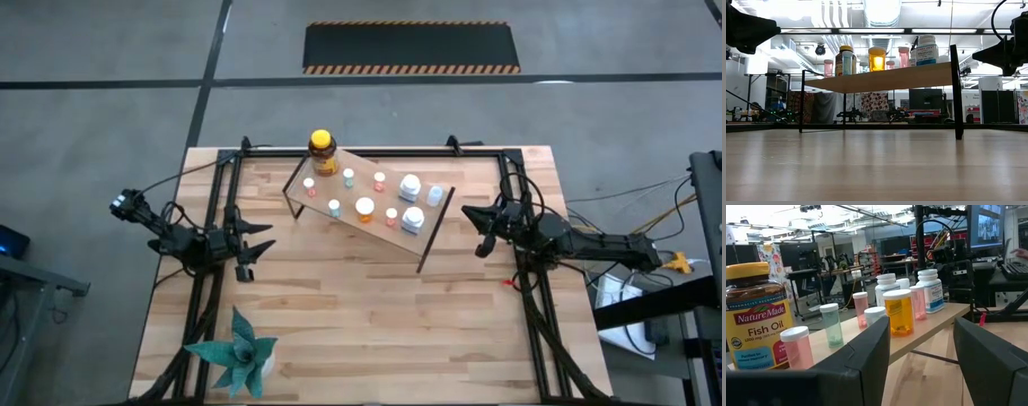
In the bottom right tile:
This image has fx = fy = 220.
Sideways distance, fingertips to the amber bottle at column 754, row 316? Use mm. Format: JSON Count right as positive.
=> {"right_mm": -188}
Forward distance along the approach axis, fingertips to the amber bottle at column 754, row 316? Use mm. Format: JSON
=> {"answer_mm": 130}
